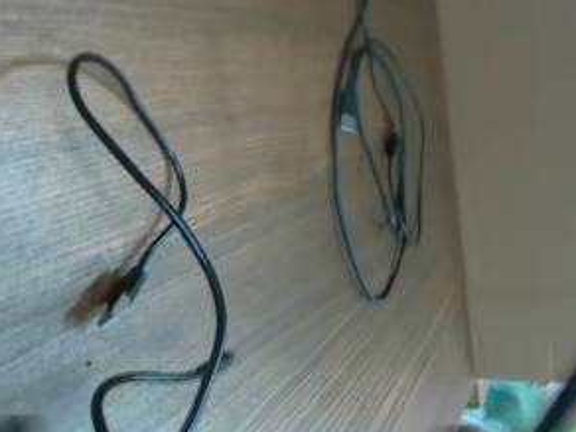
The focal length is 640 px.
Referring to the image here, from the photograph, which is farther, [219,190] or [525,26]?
[525,26]

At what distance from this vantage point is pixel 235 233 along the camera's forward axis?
36.5 cm

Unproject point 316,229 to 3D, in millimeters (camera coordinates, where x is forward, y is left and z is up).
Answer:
(465, -20, -10)

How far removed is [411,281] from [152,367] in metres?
0.43

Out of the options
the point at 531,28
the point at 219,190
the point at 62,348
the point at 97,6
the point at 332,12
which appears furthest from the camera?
the point at 531,28

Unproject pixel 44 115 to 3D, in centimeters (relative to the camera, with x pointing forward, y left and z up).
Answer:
(24.2, 9.4, 3.9)

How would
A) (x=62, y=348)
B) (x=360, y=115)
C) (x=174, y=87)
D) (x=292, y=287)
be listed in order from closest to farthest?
(x=62, y=348) → (x=174, y=87) → (x=292, y=287) → (x=360, y=115)

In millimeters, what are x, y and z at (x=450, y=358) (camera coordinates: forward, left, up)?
(812, -202, -178)

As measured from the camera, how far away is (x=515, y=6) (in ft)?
2.64

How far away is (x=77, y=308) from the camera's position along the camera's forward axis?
0.25 m

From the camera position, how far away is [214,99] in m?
0.35

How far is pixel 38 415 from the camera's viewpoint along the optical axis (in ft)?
0.76

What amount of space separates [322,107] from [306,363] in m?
0.19

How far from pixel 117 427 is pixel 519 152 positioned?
704 millimetres

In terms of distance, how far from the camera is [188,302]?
1.048 ft

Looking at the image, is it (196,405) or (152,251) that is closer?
(152,251)

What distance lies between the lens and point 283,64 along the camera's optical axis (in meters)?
0.43

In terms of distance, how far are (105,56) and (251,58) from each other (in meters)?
0.13

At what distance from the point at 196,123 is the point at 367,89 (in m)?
0.28

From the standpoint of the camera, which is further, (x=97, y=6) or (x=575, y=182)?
(x=575, y=182)

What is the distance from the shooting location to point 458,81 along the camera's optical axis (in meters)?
0.85

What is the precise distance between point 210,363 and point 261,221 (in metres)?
0.10

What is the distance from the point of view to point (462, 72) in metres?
0.85
